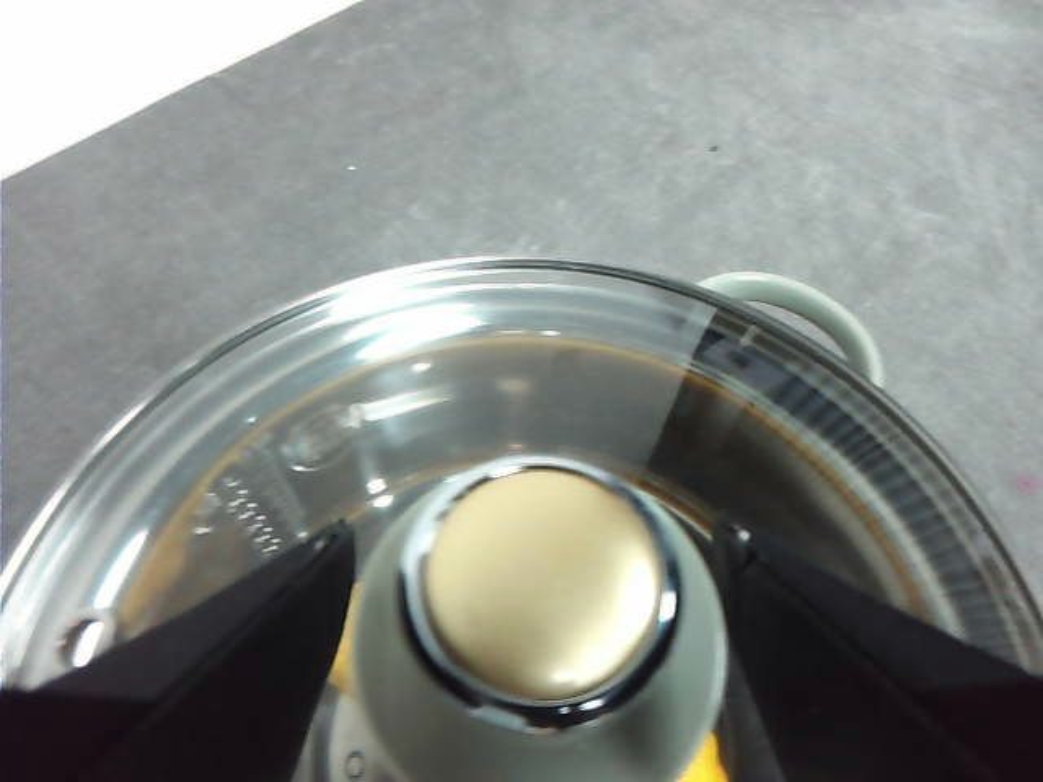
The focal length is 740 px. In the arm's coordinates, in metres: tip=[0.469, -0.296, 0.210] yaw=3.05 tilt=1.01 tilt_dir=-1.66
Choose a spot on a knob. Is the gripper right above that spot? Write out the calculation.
Knob: at (541, 608)
Spot straight below the gripper: (533, 541)
Gap right in the picture ≈ 0.001 m
Gap up in the picture ≈ -0.015 m
Picture right, in the arm's axes = (cos(yaw), sin(yaw)) = (cos(3.05), sin(3.05)) = (-0.996, 0.091)
Picture up, in the arm's axes = (-sin(yaw), cos(yaw)) = (-0.091, -0.996)
Move = gap right × picture right + gap up × picture up = 0.001 × (-0.996, 0.091) + (-0.015) × (-0.091, -0.996) = (0.000, 0.015) m
Goal = tip + move = (0.469, -0.296) + (0.000, 0.015) = (0.469, -0.281) m
Distance to move = √(0.000² + 0.015²) = 0.015 m
Lined up (within 0.02 m)? 0.015 < 0.02, so yes
